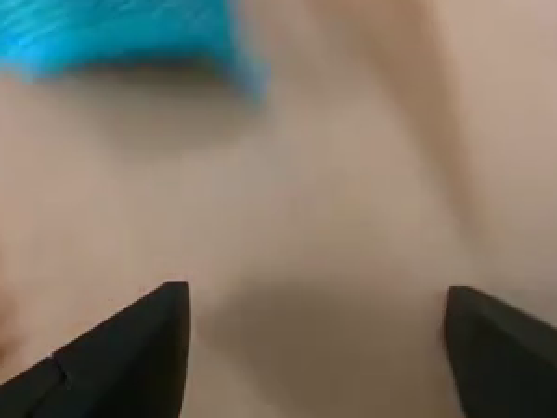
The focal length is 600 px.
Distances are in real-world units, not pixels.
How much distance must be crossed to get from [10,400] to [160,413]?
0.090 feet

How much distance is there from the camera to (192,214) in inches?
4.92

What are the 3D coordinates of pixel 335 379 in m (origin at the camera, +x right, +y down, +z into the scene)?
(0.011, 0.033, 0.117)

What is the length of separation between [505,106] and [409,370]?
5.8 centimetres

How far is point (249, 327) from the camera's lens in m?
0.120

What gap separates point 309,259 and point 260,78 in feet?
0.132

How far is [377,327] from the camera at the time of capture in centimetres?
11.9

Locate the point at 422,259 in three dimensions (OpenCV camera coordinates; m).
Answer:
(0.029, 0.010, 0.121)

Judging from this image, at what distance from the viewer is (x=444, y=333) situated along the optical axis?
0.379 ft

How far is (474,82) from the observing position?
128mm

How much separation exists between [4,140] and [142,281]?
44 mm

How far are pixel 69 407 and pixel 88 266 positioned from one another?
6.4 cm

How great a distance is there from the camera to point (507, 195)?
12.3 centimetres

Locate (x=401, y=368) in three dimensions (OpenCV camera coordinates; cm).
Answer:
(2.4, 3.1, 11.7)

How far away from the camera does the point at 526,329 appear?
85mm

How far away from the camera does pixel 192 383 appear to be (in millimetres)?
118

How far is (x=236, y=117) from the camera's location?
12.9 cm
